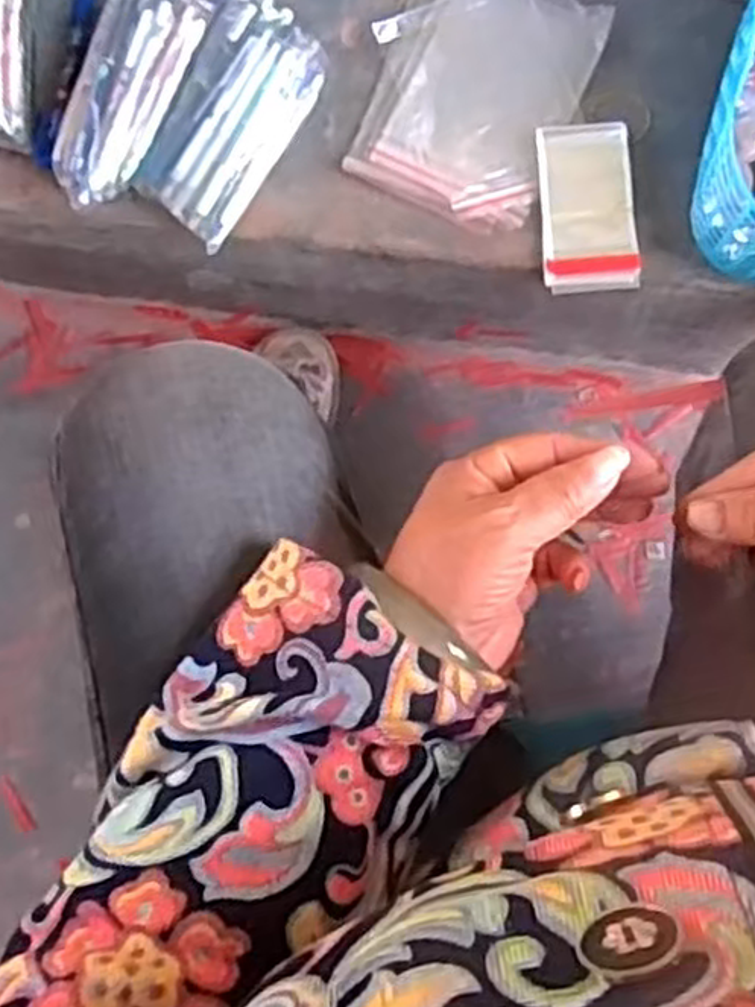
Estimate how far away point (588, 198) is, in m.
0.723
